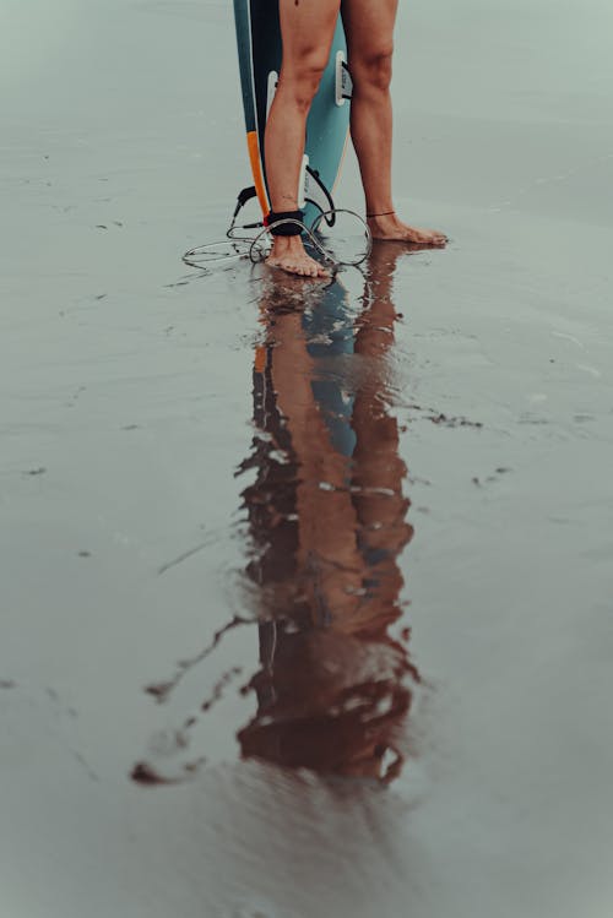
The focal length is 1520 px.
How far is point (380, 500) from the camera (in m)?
2.437
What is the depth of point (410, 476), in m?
2.509
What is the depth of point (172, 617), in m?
2.204
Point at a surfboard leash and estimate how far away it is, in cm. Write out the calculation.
Location: (270, 231)
Opposite edges: (184, 253), (368, 228)
Span in the image = sqrt((368 - 184)^2 + (253 - 228)^2) = 186 px
Actual span ≈ 46.0 cm
Distance = focal length * actual span / span in the image = 1520 * 46.0 / 186 = 375.9 cm
